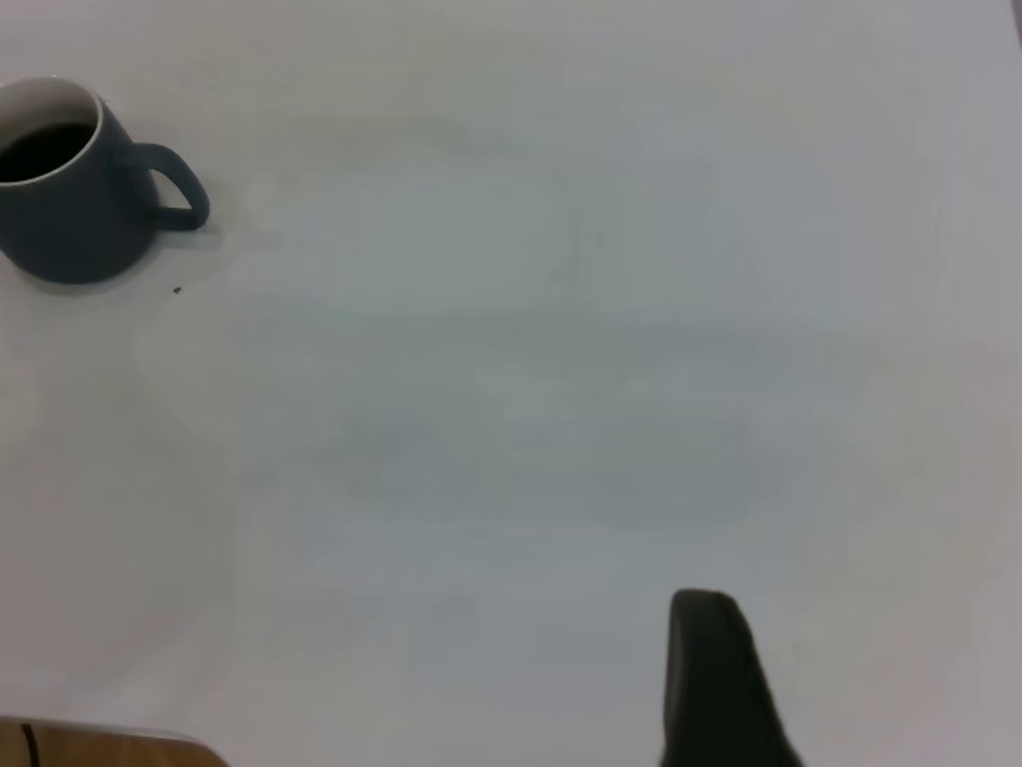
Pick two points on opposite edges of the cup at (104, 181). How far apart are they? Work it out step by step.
Real size ≈ 10.2 cm
Opposite edges: (104, 103), (104, 280)
Size in the image = 280 − 103 = 177 px
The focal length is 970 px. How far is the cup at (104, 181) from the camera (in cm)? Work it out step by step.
Distance from the camera = focal length × real size ÷ size in the image = 970 × 10.2 ÷ 177 = 55.9 cm
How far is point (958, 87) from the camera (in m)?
0.66
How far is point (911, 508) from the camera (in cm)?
50.4
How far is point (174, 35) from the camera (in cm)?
67.8
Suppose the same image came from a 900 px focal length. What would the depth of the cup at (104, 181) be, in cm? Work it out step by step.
Distance from the camera = focal length × real size ÷ size in the image = 900 × 10.2 ÷ 177 = 51.9 cm
